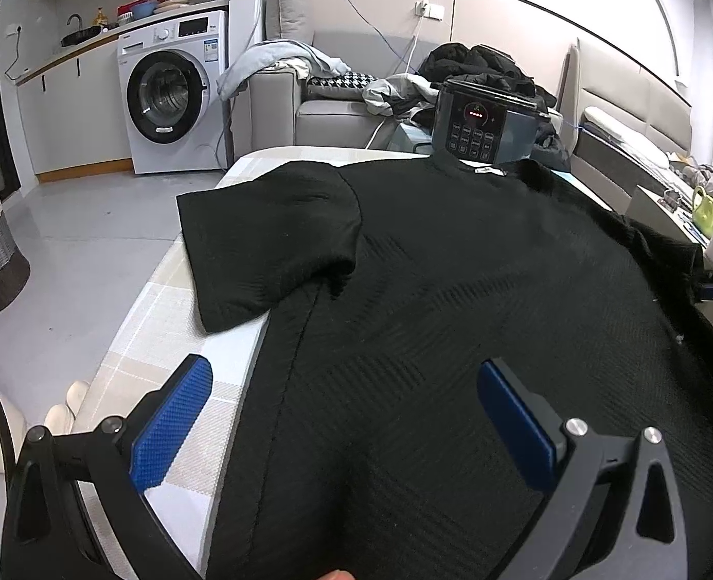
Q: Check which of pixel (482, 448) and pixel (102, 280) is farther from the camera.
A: pixel (102, 280)
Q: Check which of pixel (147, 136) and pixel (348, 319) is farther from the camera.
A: pixel (147, 136)
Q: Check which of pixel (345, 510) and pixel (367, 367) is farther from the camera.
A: pixel (367, 367)
